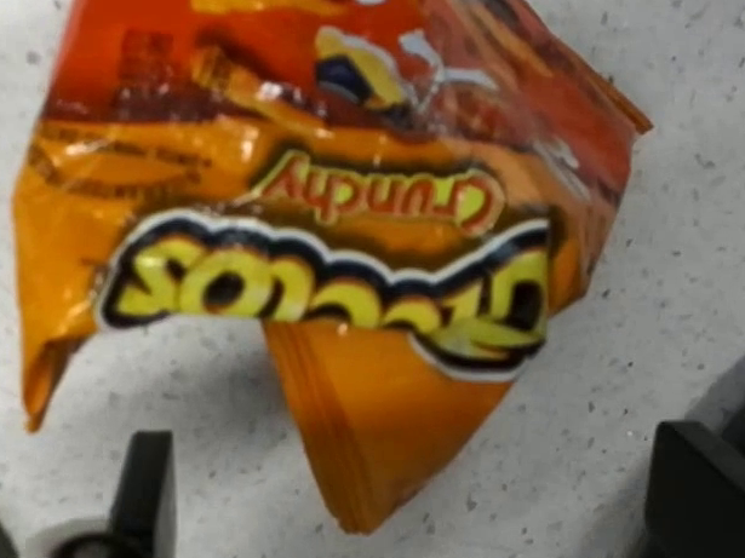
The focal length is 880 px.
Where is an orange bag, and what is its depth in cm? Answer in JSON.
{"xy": [327, 165], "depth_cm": 12.5}
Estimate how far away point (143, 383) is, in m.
0.20
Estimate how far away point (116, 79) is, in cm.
13.0
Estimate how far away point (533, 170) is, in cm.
13.3
